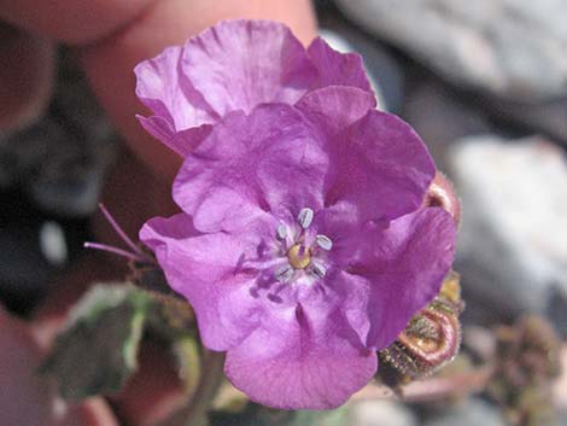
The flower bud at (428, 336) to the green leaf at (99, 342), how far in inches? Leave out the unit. 1.5
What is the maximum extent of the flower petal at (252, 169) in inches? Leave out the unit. 0.4
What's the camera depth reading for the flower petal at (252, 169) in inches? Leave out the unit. 3.5
